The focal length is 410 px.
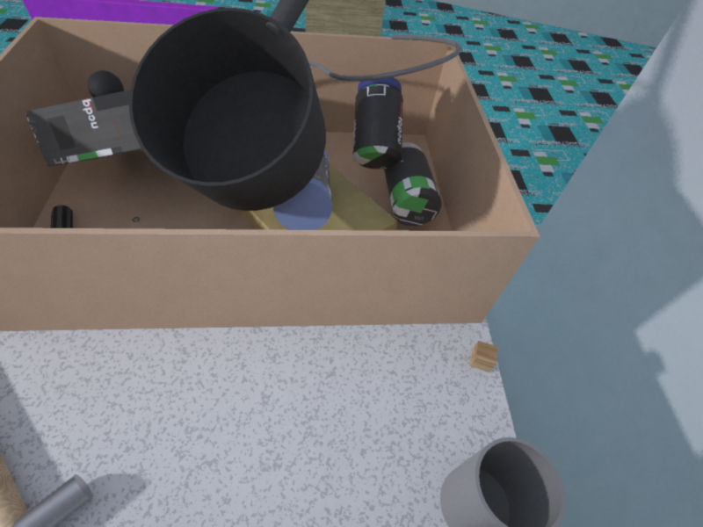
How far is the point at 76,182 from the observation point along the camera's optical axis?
61.8 cm

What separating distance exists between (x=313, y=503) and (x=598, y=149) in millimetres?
799

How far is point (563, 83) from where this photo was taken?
7.471 ft

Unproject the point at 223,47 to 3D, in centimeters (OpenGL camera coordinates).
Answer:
(-13.2, 22.3, -42.5)

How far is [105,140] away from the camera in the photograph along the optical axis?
493 mm

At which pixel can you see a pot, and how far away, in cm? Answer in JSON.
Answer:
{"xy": [231, 106], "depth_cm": 46.5}

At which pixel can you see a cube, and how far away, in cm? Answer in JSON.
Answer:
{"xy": [484, 356], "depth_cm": 47.6}

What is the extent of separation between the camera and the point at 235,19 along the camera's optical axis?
389 mm

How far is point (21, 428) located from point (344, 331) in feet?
1.132

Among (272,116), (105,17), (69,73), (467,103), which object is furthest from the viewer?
(105,17)

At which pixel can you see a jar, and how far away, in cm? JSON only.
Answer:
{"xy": [412, 188], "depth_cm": 54.5}

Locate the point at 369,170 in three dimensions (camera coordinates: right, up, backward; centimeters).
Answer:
(3.0, 15.5, -68.9)

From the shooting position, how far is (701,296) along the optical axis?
0.577 meters

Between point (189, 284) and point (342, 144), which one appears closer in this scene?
point (189, 284)

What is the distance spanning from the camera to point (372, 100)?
1.832 ft

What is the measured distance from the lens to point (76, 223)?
1.870 feet

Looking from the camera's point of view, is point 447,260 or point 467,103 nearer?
point 447,260

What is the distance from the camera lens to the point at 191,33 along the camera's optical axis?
0.395 meters

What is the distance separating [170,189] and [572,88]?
2.357 m

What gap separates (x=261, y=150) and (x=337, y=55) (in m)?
0.279
